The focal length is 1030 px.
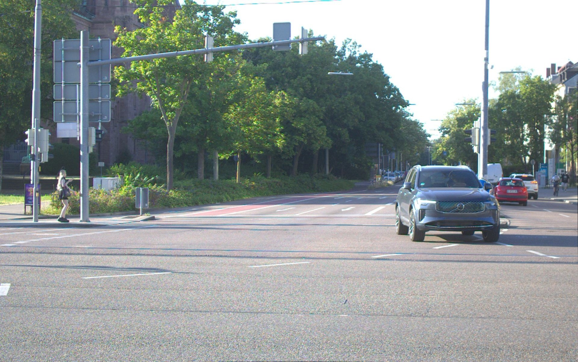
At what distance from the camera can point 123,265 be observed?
16399mm

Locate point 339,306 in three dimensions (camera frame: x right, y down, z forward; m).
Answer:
(0.57, 1.40, 11.31)

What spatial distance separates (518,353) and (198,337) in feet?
9.12

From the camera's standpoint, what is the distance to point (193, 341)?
8866 millimetres

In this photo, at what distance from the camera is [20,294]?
39.7ft

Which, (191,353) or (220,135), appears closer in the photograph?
(191,353)

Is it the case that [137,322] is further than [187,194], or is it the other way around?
[187,194]

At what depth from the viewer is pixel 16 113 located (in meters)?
64.3

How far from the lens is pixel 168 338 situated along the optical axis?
9129 mm

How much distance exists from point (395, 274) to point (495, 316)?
15.3 feet

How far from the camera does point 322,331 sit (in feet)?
31.2

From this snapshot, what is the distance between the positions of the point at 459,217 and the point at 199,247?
6.01 m

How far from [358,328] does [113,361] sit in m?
2.56

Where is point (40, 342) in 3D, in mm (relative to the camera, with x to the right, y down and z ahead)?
(-2113, 1401, 8840)

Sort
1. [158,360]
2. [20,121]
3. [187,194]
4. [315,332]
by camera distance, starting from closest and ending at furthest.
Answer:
[158,360]
[315,332]
[187,194]
[20,121]

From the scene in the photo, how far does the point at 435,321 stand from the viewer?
33.4 feet

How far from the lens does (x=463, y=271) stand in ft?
52.2

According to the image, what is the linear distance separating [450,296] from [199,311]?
3290 millimetres

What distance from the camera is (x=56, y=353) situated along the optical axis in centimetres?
831

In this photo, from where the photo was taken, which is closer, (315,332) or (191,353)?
(191,353)

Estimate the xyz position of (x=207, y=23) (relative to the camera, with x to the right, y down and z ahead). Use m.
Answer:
(-4.26, -8.18, 55.31)

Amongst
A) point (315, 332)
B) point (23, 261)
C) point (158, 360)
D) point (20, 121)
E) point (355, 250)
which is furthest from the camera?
point (20, 121)

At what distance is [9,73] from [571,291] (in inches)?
2179
